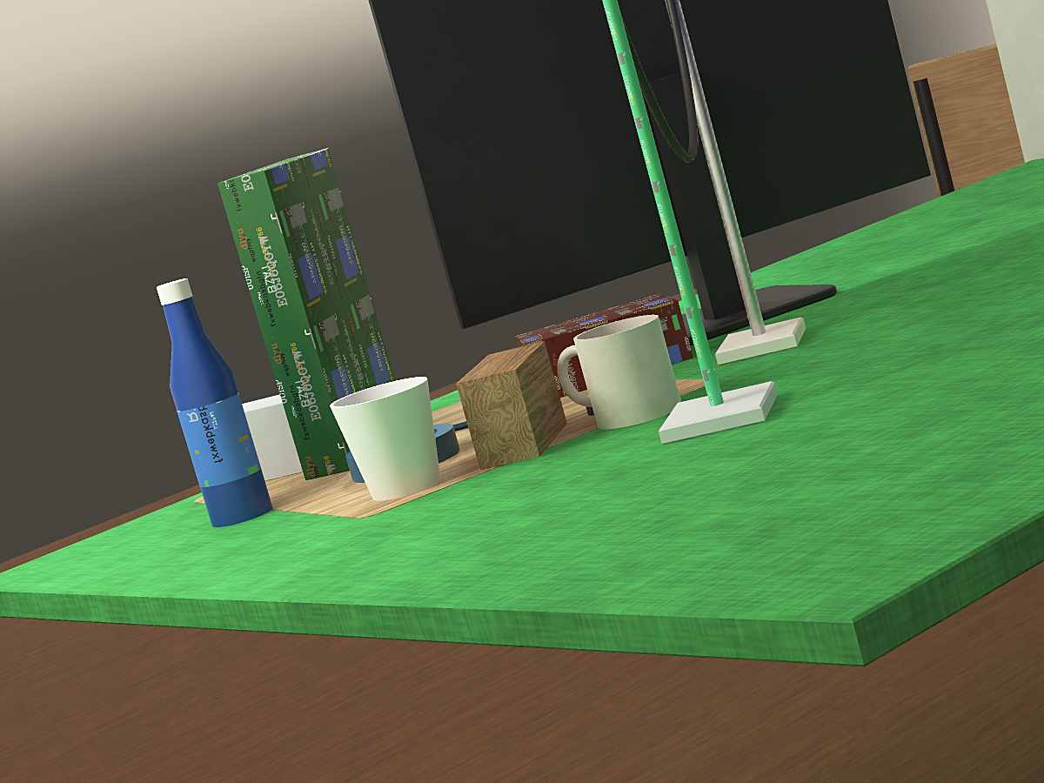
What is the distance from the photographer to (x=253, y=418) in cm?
228.0

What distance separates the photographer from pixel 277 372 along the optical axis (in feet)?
7.251

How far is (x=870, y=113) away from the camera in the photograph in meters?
2.574

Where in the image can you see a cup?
[391, 437]

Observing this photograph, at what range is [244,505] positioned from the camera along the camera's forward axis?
2.096m

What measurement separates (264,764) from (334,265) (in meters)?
1.837

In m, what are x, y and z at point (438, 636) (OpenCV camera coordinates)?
(-0.059, 0.173, 1.582)

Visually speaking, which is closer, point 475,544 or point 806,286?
point 475,544

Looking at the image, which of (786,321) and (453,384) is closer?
(786,321)

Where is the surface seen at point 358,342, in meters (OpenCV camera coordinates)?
(-0.169, -0.051, 2.309)

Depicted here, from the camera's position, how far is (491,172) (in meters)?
2.392

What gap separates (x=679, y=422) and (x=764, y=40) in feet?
2.460

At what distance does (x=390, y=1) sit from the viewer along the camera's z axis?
2.340 metres

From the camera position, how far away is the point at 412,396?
1.989m

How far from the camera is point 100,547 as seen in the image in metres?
2.178

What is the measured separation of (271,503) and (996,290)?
0.743 m

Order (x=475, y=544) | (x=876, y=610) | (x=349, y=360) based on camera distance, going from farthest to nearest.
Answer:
(x=349, y=360)
(x=475, y=544)
(x=876, y=610)

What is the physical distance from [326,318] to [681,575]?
33.48 inches

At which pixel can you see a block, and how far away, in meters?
(511, 405), 2.007 meters
